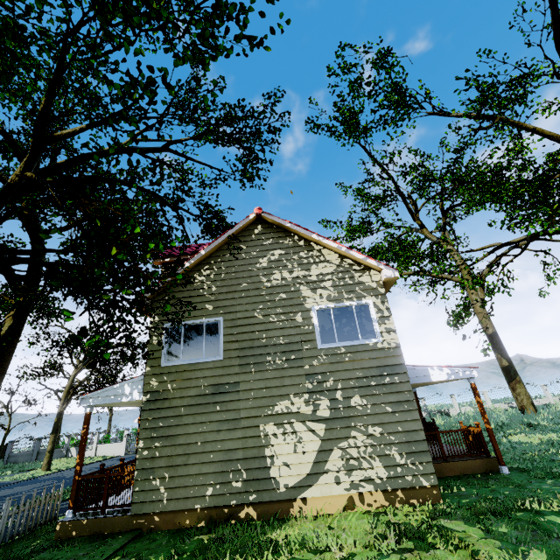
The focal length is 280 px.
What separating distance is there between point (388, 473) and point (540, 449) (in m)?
8.33

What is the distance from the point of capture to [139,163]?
176 inches

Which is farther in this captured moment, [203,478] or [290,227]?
[290,227]

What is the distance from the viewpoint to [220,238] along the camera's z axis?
1042 centimetres

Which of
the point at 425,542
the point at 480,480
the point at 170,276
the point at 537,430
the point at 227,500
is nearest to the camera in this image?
the point at 170,276

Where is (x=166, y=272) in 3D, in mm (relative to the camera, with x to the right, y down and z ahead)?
(-4379, -287, 10820)

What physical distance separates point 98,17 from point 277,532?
31.6 ft

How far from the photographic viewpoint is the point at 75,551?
20.9 feet

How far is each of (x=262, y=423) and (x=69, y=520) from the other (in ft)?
18.3

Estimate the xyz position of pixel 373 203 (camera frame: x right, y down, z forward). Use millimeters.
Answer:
(10681, -8776, 32094)

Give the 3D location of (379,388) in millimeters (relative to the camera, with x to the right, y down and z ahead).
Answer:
(2893, 3173, 8156)

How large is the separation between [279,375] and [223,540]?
387 cm

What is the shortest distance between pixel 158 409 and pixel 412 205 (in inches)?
1280

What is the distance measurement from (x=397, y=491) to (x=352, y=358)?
341 centimetres

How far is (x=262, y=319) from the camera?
928 centimetres

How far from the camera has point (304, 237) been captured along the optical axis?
1048cm

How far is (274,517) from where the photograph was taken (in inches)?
277

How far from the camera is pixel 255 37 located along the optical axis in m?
4.17

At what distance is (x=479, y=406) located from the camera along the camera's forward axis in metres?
9.61

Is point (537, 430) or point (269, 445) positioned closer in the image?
point (269, 445)

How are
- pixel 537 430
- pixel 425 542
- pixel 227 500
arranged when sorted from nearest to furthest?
pixel 425 542 → pixel 227 500 → pixel 537 430

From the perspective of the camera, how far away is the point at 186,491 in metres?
7.47
